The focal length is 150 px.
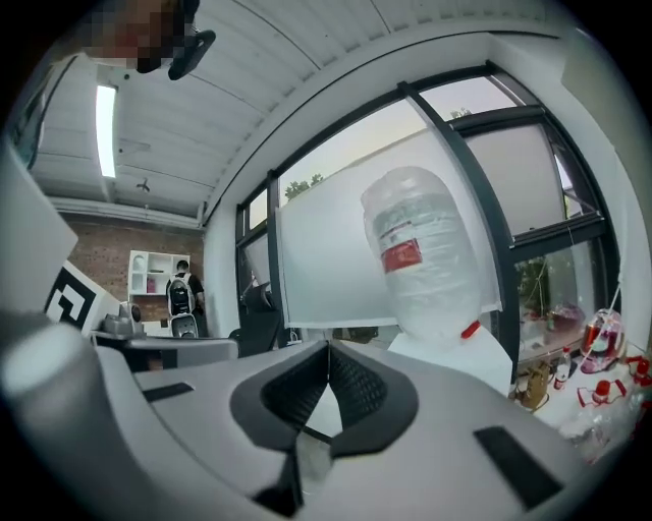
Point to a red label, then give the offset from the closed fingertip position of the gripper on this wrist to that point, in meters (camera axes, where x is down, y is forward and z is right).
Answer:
(401, 254), offset (-0.071, 0.226, 0.174)

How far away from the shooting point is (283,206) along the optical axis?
1.56 meters

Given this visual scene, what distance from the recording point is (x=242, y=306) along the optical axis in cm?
190.5

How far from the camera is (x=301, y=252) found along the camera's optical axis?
1360 mm

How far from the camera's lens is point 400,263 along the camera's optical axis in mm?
337

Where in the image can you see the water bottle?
(422, 254)

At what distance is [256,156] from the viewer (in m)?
1.43

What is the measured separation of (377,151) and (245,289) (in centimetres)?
215.3

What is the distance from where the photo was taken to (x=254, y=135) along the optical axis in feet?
4.37

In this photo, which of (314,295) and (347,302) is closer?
(347,302)

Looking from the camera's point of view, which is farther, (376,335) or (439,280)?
(376,335)

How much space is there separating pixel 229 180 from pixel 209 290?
5.406 feet

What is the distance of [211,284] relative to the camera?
195.3 cm

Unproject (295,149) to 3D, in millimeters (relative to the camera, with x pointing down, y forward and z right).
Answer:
(-1238, 1428, -355)

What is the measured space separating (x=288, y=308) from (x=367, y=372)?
1.49 meters

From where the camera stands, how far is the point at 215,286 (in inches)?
71.75

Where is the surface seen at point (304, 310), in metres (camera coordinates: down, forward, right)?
(0.425, 1.320, -0.218)

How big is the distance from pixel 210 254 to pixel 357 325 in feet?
7.74

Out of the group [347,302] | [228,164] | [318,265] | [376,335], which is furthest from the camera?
[228,164]
